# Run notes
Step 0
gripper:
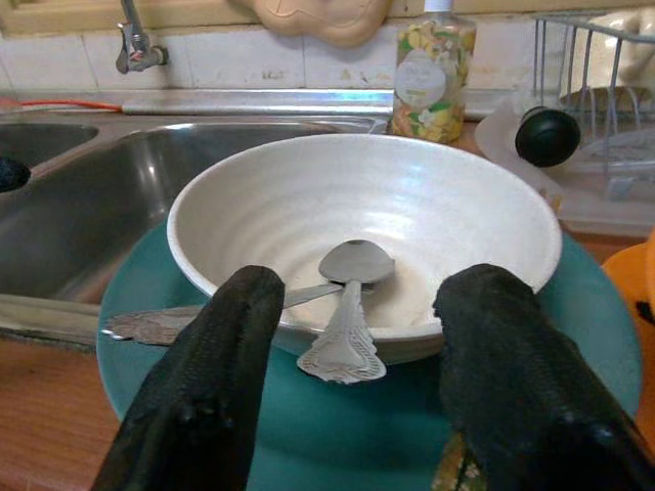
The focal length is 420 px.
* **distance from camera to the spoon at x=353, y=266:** 20.9 centimeters
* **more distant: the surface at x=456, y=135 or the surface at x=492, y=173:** the surface at x=456, y=135
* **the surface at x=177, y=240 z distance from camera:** 15.5 centimeters
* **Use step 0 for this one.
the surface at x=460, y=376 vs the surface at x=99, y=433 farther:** the surface at x=99, y=433
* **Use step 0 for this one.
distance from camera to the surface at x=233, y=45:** 58.9 centimeters
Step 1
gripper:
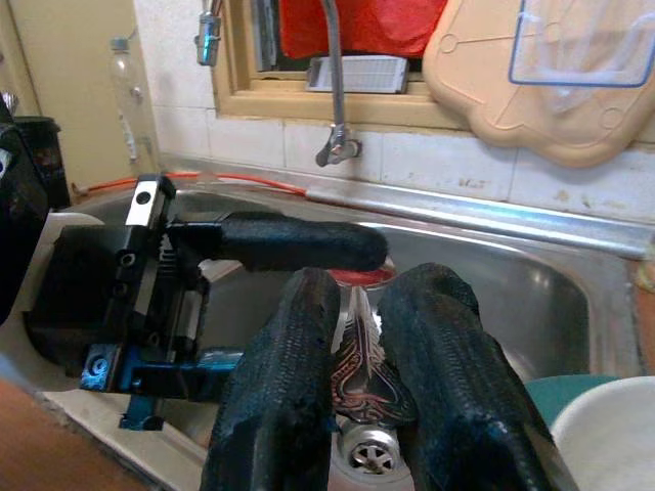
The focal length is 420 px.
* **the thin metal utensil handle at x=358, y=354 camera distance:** 9.0 centimeters
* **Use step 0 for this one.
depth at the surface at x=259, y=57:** 58.8 centimeters
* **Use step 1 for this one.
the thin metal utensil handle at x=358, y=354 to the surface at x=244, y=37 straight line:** 75.1 centimeters
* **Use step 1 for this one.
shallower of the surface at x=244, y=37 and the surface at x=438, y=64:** the surface at x=438, y=64
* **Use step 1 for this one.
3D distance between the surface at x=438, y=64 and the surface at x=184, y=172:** 52.2 centimeters
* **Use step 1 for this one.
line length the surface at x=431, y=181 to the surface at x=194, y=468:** 46.2 centimeters
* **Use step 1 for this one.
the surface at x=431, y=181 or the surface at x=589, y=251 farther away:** the surface at x=431, y=181
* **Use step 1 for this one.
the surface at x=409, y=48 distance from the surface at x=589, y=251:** 34.3 centimeters
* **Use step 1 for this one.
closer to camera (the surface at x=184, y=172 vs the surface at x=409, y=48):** the surface at x=409, y=48
